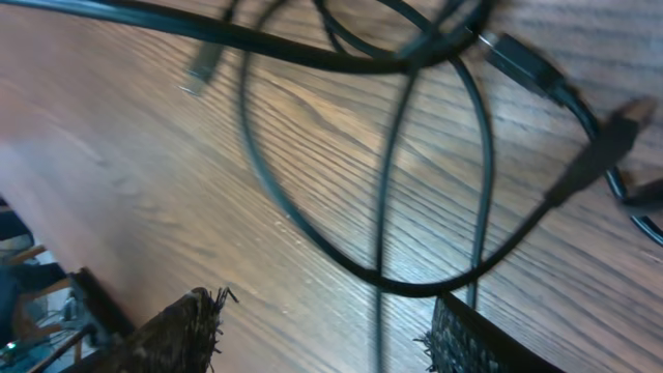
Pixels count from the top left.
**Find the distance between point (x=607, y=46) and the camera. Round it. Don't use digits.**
Twelve centimetres

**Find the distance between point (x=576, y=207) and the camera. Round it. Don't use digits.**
Fourteen centimetres

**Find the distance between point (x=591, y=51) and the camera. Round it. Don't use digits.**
Twelve centimetres

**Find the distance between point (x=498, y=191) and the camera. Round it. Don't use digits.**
Fifteen centimetres

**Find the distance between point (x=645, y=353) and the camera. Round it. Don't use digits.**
Fourteen centimetres

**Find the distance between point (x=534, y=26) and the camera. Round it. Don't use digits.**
Thirteen centimetres

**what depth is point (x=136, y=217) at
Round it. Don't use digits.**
Thirty-five centimetres

